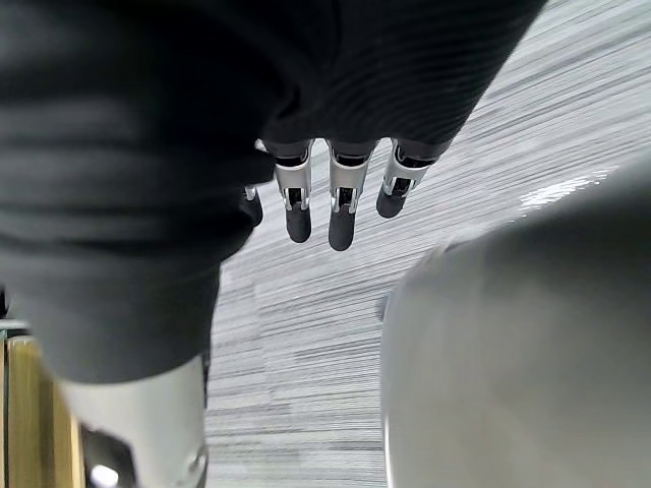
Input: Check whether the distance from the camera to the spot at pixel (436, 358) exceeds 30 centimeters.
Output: No
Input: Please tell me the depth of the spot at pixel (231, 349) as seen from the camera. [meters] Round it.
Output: Around 0.78 meters
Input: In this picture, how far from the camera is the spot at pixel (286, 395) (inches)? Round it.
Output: Around 27 inches
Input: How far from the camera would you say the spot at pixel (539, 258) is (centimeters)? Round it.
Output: Around 13 centimeters
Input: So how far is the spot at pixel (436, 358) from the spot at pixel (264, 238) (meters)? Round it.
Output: Around 0.67 meters
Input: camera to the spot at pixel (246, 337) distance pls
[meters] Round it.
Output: Around 0.76 meters
